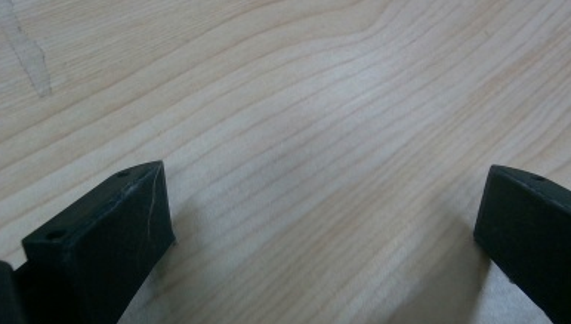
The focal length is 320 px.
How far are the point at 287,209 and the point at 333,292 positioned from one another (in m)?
0.03

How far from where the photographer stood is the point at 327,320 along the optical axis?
0.09m

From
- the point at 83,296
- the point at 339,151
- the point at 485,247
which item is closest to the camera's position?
the point at 83,296

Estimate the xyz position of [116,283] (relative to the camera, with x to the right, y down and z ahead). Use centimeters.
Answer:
(-3.5, 2.5, 6.6)

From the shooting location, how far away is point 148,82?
12.4cm

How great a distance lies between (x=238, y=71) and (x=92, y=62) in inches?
2.31

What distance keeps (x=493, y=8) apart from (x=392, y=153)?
0.286 ft

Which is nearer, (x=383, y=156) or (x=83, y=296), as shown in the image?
(x=83, y=296)

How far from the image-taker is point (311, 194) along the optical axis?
10.3 centimetres

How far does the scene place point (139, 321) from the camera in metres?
0.09

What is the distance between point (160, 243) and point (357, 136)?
0.232ft

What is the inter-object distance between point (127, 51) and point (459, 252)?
14.1 centimetres

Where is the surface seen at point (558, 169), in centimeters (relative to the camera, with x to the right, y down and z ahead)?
(9.2, 0.2, 10.5)

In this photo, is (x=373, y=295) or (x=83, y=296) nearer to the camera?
(x=83, y=296)

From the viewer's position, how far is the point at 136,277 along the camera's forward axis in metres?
0.07

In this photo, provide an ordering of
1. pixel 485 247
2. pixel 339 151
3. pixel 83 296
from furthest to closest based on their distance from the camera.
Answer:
pixel 339 151
pixel 485 247
pixel 83 296

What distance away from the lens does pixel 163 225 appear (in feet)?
0.27

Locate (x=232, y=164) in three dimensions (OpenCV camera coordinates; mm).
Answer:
(-18, 1, 108)

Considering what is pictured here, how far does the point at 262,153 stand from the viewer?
0.11 m

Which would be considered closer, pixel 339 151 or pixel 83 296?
pixel 83 296

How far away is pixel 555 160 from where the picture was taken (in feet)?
0.35

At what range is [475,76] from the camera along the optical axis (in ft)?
0.40

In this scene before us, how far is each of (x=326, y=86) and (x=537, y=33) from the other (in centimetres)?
9.3
